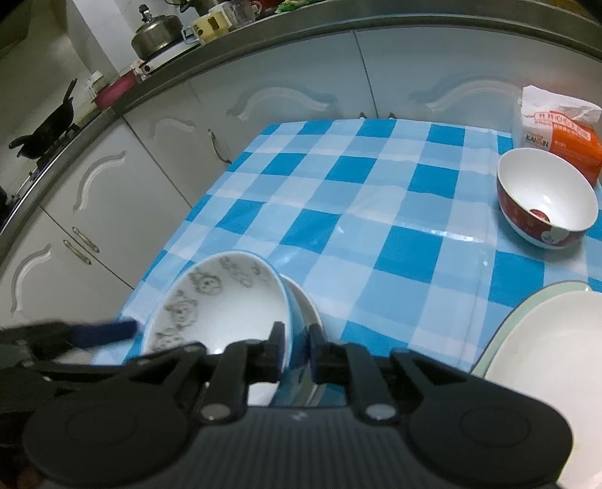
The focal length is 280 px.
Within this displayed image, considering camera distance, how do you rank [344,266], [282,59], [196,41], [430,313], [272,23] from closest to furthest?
[430,313] → [344,266] → [272,23] → [282,59] → [196,41]

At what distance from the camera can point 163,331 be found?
0.14m

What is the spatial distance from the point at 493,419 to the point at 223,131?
2.136 ft

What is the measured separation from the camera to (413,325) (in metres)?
0.19

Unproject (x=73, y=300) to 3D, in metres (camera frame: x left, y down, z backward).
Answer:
(0.695, 0.116, -0.643)

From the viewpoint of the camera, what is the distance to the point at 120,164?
0.70m

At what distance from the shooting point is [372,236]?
0.821 feet

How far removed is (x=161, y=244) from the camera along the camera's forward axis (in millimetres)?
911

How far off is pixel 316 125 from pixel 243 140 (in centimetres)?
21.5

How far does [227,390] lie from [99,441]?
0.113ft

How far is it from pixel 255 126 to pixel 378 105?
0.26 meters

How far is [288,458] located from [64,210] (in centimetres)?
89.0

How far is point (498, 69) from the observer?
21.7cm

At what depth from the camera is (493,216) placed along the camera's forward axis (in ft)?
0.71

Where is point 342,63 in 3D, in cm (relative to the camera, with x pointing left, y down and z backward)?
(-6.1, -28.7, -32.5)

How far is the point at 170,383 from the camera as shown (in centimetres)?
6.3

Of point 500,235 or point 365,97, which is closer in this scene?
point 500,235

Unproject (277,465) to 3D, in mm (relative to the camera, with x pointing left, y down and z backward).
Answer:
(4, 35, -39)

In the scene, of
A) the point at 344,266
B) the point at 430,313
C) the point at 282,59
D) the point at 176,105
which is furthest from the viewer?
the point at 176,105

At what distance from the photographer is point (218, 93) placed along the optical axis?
0.47 meters

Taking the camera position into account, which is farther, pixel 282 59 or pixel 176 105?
pixel 176 105

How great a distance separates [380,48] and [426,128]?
12.9cm

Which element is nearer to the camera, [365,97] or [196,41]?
[365,97]
